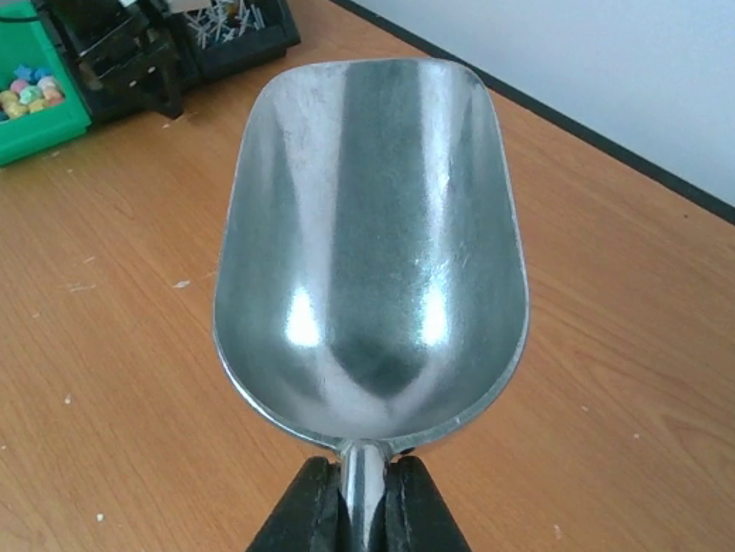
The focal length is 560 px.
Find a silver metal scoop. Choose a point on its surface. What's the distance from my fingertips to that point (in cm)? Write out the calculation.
Where the fingertips would meet: at (366, 488), depth ≈ 9.5 cm
Silver metal scoop: at (373, 292), depth ≈ 11.4 cm
Forward = object depth - fingertip depth = 11.4 - 9.5 = 1.9 cm
Right of the fingertips ≈ 0.2 cm
Down from the fingertips ≈ -3.4 cm
Straight-line distance = √(forward² + right² + down²) = √(1.9² + 0.2² + (-3.4)²) = 3.9 cm
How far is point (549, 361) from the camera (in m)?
0.400
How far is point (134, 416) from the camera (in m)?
0.393
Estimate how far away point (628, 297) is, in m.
0.427
